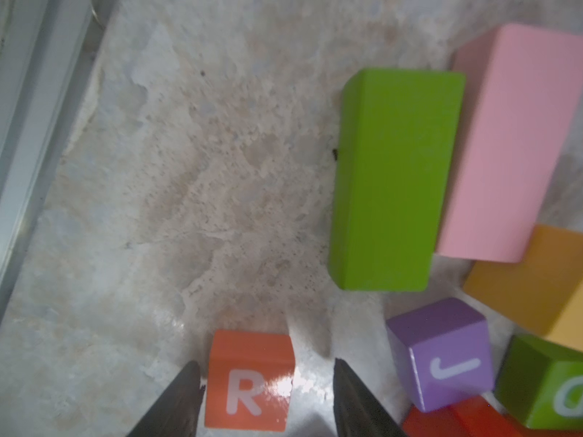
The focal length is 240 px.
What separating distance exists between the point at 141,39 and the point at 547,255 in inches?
5.45

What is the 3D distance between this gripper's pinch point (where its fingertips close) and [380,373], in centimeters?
4.8

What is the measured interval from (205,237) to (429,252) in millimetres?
75

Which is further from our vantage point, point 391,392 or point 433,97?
point 391,392

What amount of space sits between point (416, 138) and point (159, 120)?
3.13 inches

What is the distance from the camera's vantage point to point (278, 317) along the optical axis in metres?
0.094

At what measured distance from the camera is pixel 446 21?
0.083 metres

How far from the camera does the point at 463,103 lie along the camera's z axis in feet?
0.263

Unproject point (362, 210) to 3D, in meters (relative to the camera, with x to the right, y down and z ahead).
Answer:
(0.021, -0.002, 0.076)

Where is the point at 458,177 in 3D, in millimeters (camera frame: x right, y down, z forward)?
(49, -11, 79)

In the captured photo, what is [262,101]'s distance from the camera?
3.20 inches

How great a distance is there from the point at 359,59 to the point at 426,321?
9.0 centimetres

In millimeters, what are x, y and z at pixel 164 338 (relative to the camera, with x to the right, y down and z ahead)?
(-50, 44, 91)

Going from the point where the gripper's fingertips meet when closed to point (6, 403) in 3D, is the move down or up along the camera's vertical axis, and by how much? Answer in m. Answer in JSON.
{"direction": "down", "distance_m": 0.018}

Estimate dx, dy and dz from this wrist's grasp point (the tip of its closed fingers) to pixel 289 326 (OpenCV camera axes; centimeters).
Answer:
(0.7, -1.4, 0.2)

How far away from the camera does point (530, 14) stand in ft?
0.285

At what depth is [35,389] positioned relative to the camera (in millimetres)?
88

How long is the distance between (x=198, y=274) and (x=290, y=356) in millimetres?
43

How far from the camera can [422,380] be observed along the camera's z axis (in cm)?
9.0

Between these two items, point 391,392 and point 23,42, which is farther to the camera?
point 391,392

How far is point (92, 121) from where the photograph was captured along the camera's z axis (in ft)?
0.249

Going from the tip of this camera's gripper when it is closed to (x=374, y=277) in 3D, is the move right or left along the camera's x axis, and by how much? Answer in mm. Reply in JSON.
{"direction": "right", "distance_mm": 34}

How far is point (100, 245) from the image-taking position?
0.082m

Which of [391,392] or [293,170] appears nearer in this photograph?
[293,170]

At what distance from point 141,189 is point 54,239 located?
1.44 inches
